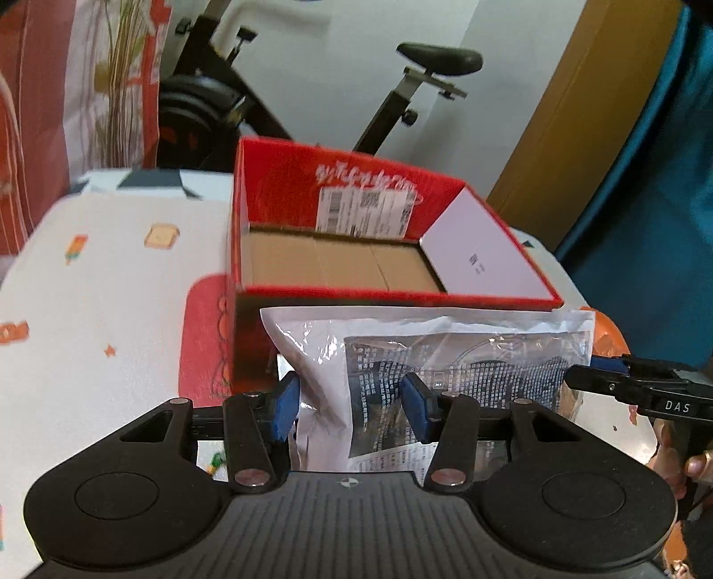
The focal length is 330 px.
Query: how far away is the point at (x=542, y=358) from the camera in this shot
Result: The camera is 19 cm from the point at (x=542, y=358).
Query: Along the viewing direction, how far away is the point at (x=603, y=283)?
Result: Close to 57 cm.
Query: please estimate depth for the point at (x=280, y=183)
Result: I'd say 36 cm.
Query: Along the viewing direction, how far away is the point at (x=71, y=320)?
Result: The camera is 24 cm from the point at (x=71, y=320).
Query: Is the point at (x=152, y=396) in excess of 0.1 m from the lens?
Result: yes
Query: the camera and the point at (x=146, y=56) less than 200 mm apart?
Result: no
